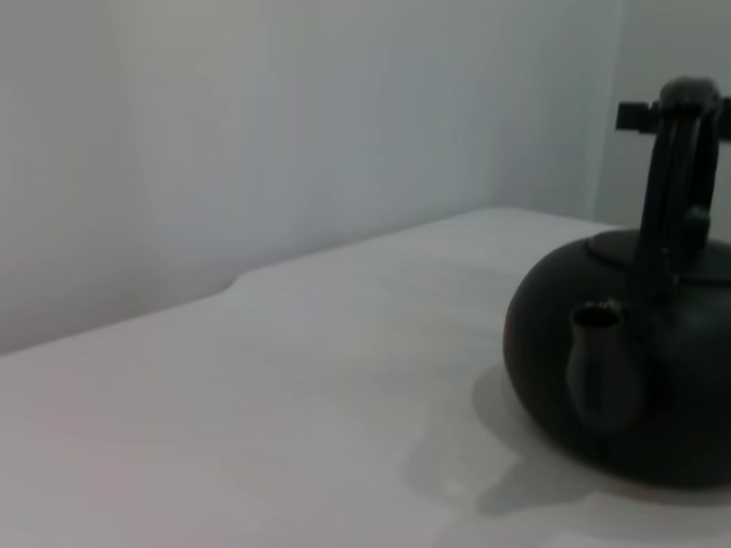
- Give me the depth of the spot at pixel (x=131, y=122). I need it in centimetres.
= 43.0
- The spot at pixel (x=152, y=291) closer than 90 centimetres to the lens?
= yes
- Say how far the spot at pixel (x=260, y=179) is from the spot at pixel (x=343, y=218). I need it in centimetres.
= 9.7
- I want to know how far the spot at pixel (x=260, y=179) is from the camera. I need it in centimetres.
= 51.0
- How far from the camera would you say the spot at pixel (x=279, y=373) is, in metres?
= 0.409
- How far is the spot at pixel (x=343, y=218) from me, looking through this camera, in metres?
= 0.585
